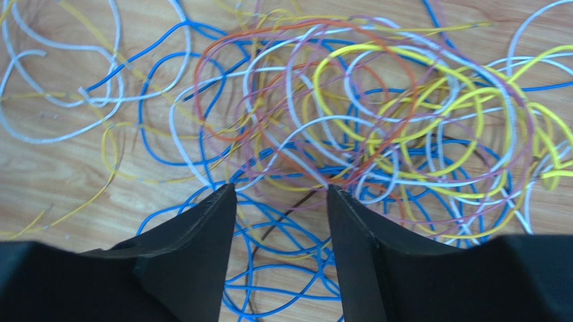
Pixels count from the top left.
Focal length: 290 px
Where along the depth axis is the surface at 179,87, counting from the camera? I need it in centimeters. 19.0 centimeters
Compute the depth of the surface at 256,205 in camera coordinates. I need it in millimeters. 191 millimeters
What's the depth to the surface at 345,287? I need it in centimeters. 11.0 centimeters
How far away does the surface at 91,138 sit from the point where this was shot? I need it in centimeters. 19.4 centimeters
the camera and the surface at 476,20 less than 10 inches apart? Yes
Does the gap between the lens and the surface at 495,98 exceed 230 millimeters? No
